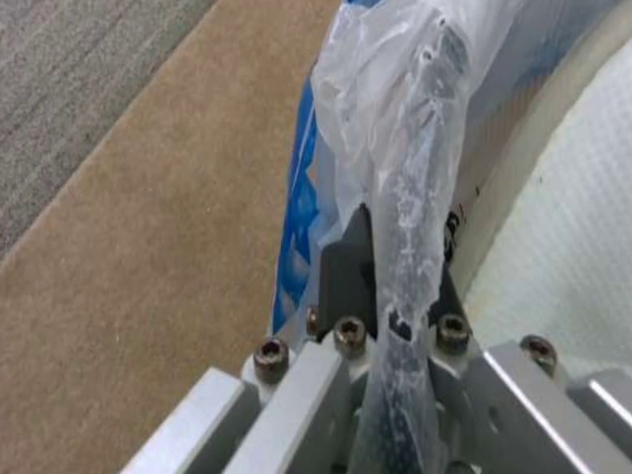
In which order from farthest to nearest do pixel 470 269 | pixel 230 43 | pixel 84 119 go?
pixel 230 43, pixel 84 119, pixel 470 269

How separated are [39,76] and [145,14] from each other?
0.15m

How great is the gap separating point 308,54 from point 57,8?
1.146ft

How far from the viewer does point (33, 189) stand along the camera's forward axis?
459mm

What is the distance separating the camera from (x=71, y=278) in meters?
0.42

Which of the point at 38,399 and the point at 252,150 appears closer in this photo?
the point at 38,399

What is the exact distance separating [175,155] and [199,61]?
0.402ft

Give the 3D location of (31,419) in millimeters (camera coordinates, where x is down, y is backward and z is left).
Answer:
(125, -369, 258)

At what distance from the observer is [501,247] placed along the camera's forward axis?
0.466 feet

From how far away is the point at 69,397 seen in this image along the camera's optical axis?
37.9 centimetres

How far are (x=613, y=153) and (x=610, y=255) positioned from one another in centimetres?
2.8

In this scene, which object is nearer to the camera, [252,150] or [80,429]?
[80,429]

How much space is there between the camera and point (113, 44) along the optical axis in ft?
1.79

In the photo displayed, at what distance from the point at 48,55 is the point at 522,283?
605mm

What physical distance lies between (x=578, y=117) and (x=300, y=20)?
0.53 metres

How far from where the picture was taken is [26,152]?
47.4 centimetres

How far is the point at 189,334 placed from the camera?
411 mm

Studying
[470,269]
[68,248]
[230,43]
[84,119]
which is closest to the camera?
[470,269]

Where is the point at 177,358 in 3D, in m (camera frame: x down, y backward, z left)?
(0.092, -0.401, 0.138)

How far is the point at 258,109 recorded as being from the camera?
52.9cm

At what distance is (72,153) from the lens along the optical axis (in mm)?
481

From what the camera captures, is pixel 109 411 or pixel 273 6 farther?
pixel 273 6

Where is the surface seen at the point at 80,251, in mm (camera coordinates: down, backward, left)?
(12, -432, 250)
